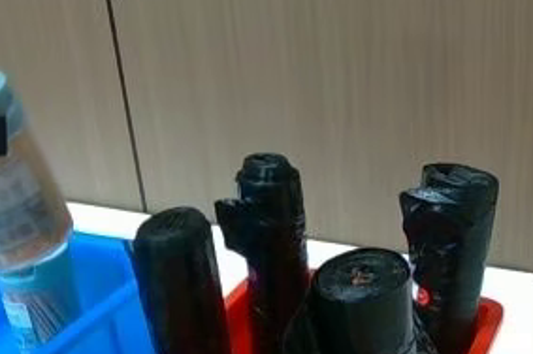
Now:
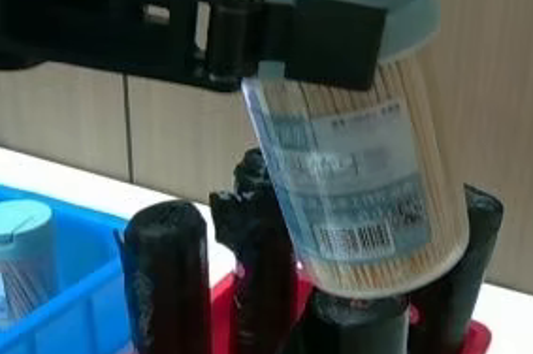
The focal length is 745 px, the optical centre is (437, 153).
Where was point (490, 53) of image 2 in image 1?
[475, 40]
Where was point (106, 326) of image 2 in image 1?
[132, 347]
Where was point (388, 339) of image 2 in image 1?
[393, 310]
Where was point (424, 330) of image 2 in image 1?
[436, 310]
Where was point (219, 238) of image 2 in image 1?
[229, 245]
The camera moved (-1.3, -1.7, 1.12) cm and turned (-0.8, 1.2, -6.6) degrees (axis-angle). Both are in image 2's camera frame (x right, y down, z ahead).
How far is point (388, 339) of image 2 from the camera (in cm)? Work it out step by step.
In image 1: (393, 310)
Lens distortion: small
With the camera's turn undone = (393, 310) rotated by (0.8, -1.2, 6.6) degrees = (360, 292)
Shift in y = 292 − 339 = -47 px
Pixels from centre = 292 − 153 = 139 px
Depth = (focal length × move down − pixels from centre × move ahead) ÷ shift = (745 × (-1.7) − 139 × 1.12) ÷ (-47) = (-1266.5 − 155.68) ÷ (-47) = -1422.18 ÷ (-47) = 30.3 cm
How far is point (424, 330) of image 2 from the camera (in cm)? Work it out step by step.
In image 1: (436, 310)
Lens distortion: small
With the camera's turn undone = (436, 310) rotated by (0.8, -1.2, 6.6) degrees = (403, 297)
Shift in y = 297 − 330 = -33 px
Pixels from centre = 297 − 153 = 144 px
Depth = (focal length × move down − pixels from centre × move ahead) ÷ shift = (745 × (-1.7) − 144 × 1.12) ÷ (-33) = (-1266.5 − 161.28) ÷ (-33) = -1427.78 ÷ (-33) = 43.3 cm
